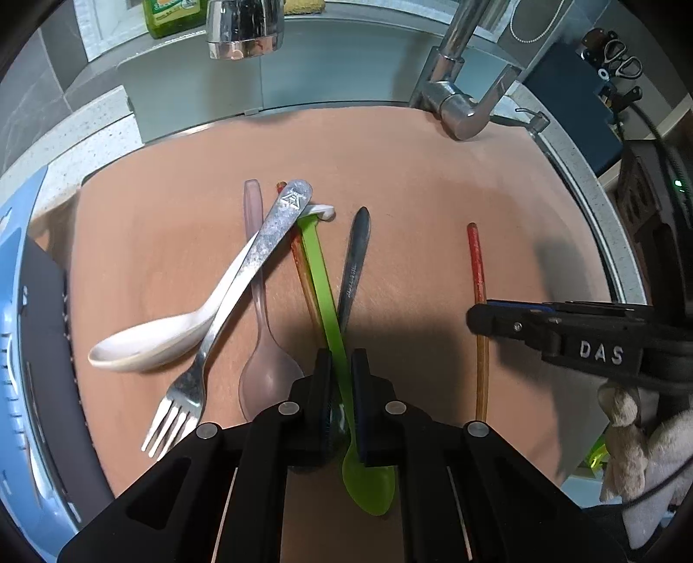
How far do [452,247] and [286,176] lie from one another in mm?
127

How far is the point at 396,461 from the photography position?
0.066 meters

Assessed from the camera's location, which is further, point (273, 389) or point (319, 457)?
point (273, 389)

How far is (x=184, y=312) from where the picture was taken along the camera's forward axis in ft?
0.449

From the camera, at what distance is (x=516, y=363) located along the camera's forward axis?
0.157 meters

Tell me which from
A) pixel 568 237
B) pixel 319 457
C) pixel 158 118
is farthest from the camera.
pixel 568 237

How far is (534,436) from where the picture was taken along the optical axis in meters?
0.142

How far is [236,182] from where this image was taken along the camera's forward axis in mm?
166

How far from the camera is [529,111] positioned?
27.4 centimetres

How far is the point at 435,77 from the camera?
0.195 meters

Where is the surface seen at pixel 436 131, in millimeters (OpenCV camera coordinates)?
(93, -153, 217)

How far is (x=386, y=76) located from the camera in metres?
0.235

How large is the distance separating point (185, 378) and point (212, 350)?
0.023 metres

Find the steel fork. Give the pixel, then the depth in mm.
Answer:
(243, 286), 130 mm

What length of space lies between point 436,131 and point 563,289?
0.196 m

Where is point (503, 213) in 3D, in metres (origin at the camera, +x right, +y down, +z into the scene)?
(0.142, -0.065, 0.197)

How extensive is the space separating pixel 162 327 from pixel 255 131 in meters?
0.164

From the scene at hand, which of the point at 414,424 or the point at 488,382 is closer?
the point at 414,424
